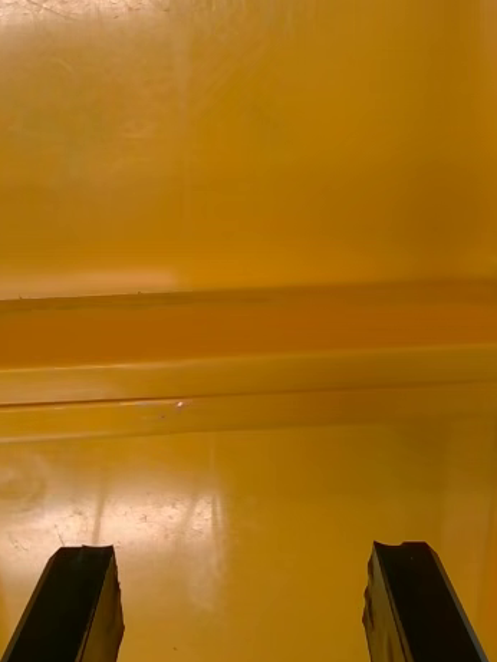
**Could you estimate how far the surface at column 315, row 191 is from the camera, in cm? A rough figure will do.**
24 cm

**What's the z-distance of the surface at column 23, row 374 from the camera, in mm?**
202 mm

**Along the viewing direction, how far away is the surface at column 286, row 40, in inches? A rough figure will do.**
9 in

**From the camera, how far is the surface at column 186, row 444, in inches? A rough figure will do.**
11 in

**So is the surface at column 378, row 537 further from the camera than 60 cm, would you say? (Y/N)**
N

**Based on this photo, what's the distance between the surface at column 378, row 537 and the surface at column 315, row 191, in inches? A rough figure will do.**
7 in

